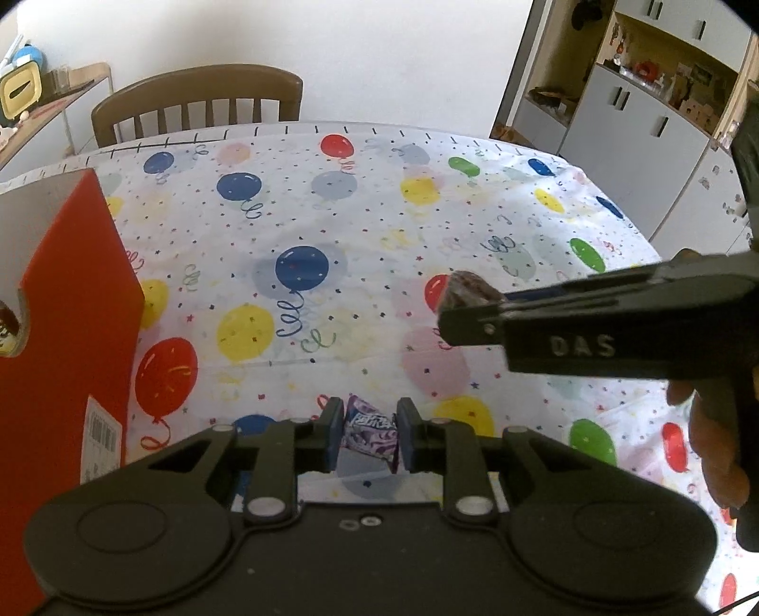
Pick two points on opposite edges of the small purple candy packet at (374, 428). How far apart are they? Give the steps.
Real span ≈ 2.4 cm
Opposite edges: (362, 453), (383, 414)
Span in pixels = √((383 − 362)² + (453 − 414)²) = 44 px
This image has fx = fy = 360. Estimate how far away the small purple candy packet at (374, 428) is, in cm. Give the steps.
Depth = focal length × real span ÷ span in pixels = 360 × 2.4 ÷ 44 = 19.6 cm
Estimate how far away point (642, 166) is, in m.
1.438
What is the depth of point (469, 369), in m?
0.214
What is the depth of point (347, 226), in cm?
28.1
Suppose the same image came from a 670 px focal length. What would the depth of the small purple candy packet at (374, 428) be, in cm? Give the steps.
Depth = focal length × real span ÷ span in pixels = 670 × 2.4 ÷ 44 = 36.5 cm
